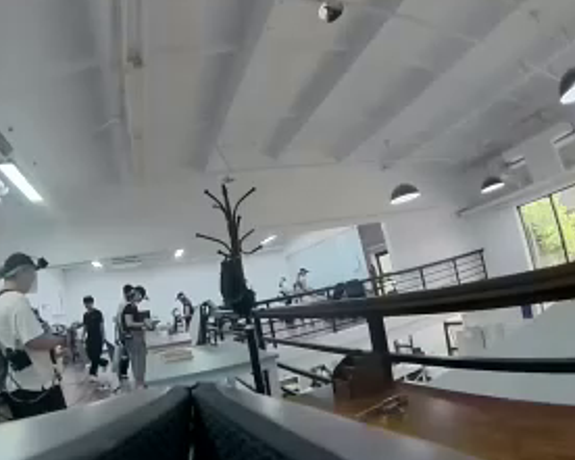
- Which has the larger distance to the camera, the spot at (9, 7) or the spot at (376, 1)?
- the spot at (376, 1)
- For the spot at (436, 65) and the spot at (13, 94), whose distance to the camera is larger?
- the spot at (436, 65)
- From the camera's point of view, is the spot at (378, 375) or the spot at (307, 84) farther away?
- the spot at (307, 84)
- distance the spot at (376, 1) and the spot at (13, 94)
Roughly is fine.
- 409 cm
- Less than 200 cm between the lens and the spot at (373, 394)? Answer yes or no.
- yes
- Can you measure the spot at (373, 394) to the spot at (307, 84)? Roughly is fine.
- 414 cm
